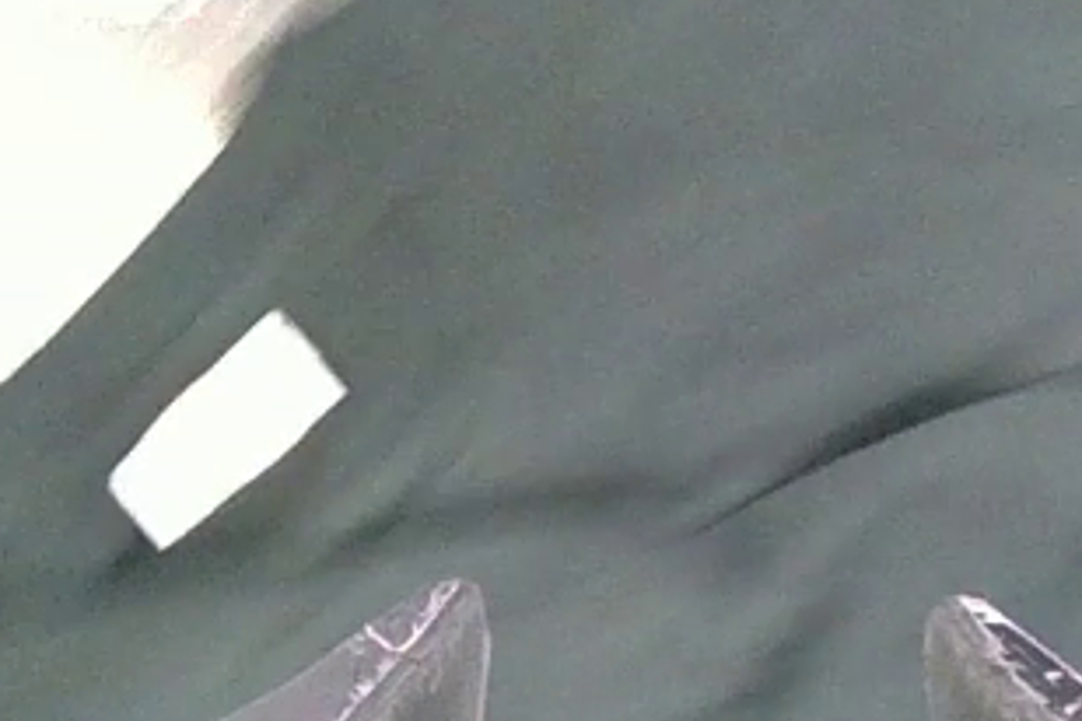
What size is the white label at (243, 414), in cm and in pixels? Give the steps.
True size ≈ 5.2 cm
Endpoints: (135, 517), (313, 349)
Size in pixels = √((313 − 135)² + (517 − 349)²) = 245 px
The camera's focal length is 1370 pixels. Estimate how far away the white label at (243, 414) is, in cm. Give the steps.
Distance from the camera = focal length × true size / size in pixels = 1370 × 5.2 / 245 = 29.1 cm
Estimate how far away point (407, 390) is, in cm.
29.8
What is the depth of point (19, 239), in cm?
27.7
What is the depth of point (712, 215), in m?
0.305
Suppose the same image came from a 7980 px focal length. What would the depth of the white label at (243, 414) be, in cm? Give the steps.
Distance from the camera = focal length × true size / size in pixels = 7980 × 5.2 / 245 = 169.4 cm
